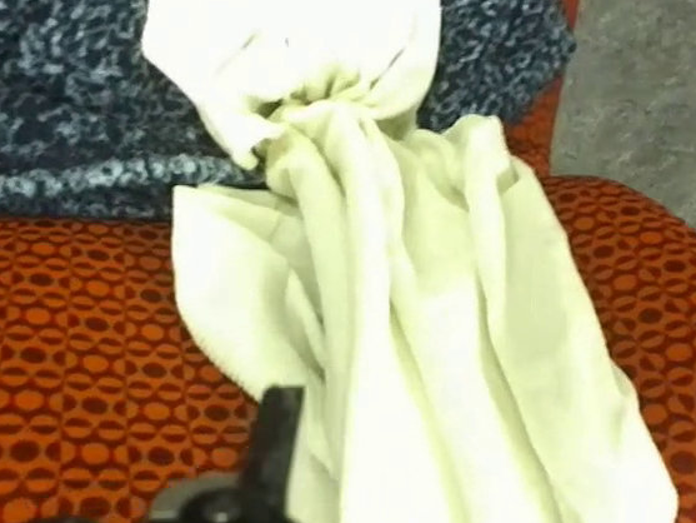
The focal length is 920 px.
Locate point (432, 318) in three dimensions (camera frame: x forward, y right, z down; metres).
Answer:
(0.465, 0.043, 0.029)

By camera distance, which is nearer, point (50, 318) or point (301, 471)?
point (301, 471)

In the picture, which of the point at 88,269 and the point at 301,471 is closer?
the point at 301,471

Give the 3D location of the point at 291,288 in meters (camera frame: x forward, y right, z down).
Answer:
(0.512, -0.031, 0.015)

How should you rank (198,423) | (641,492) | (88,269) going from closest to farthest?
(641,492) → (198,423) → (88,269)

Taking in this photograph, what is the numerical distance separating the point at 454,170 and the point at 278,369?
17.9 centimetres

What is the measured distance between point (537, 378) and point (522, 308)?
0.046 metres

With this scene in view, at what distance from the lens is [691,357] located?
463 millimetres

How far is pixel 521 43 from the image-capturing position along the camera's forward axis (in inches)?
26.38

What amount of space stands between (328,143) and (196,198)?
8.9cm

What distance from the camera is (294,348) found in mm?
486

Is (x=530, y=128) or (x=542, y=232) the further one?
(x=530, y=128)

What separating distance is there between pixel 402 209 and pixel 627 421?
17.7cm

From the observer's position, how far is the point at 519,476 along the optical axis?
1.349 ft

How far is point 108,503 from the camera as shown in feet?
1.304

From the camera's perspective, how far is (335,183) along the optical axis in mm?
553

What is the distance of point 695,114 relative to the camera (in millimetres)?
1342

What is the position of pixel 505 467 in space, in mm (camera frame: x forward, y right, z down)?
(413, 72, 94)

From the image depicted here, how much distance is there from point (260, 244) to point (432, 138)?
0.479ft

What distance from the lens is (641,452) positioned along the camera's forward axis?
16.20 inches

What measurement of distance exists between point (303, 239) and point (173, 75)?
12.7cm

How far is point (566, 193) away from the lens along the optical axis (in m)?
0.590

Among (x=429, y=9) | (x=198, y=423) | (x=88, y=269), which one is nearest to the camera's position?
(x=198, y=423)
